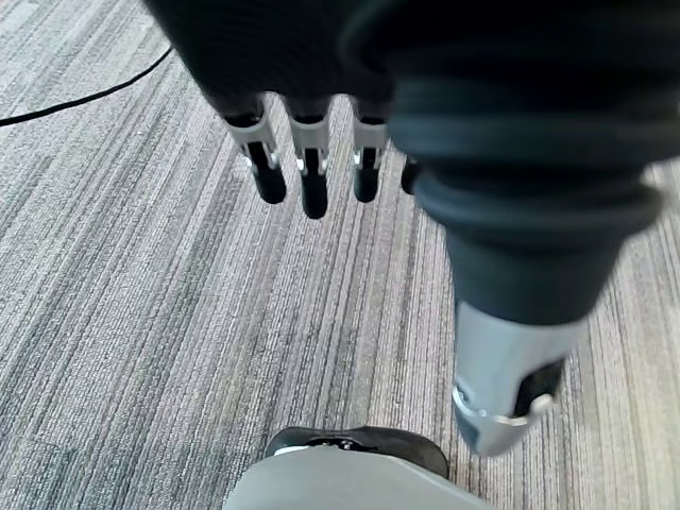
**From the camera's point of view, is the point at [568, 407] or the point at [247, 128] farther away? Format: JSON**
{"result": "point at [568, 407]"}

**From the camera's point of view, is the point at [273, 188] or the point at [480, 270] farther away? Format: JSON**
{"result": "point at [273, 188]"}

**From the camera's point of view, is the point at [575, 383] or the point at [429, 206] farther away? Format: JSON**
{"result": "point at [575, 383]"}

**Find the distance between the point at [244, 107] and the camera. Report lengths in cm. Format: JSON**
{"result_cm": 10.1}

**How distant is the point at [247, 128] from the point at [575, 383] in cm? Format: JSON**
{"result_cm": 45.2}

